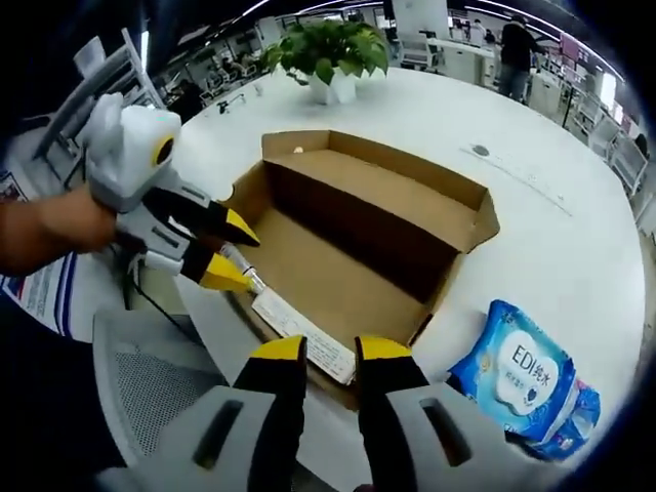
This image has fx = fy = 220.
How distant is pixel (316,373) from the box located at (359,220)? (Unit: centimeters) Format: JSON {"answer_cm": 16.4}
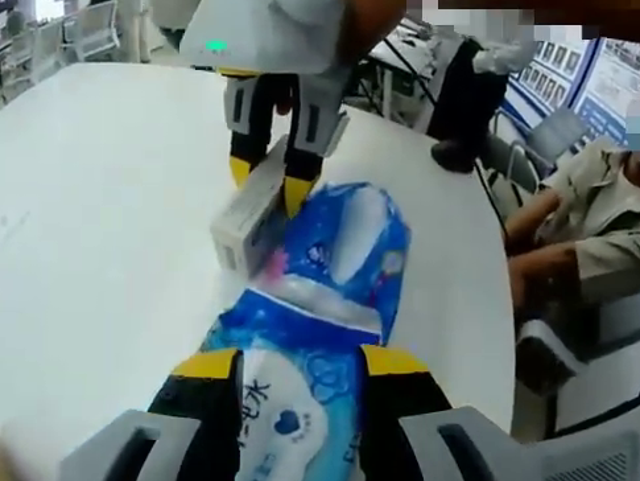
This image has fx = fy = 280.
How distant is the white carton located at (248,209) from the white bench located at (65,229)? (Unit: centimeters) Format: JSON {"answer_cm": 21.2}
